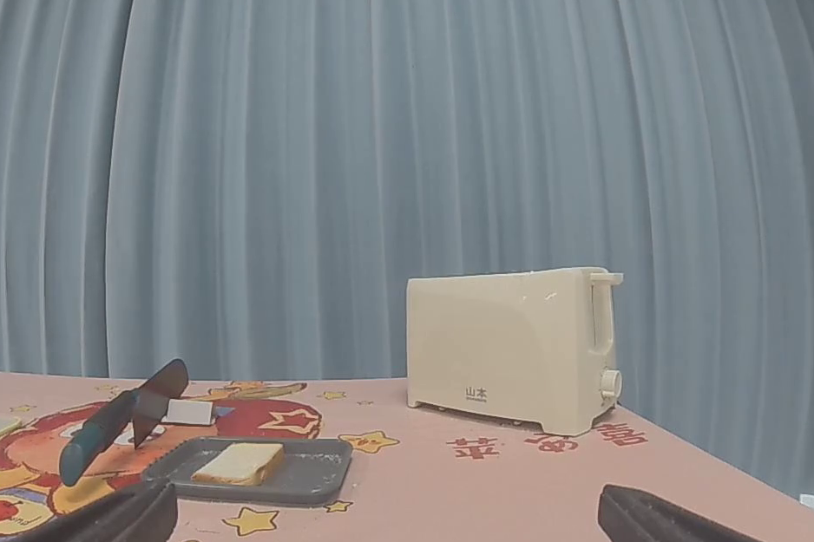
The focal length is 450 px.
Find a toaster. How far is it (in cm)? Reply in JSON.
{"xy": [498, 345], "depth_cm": 45.2}
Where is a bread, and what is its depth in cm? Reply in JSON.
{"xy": [244, 465], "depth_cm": 33.4}
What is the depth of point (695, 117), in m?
1.229
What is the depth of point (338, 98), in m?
1.255
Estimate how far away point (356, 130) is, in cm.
124.8
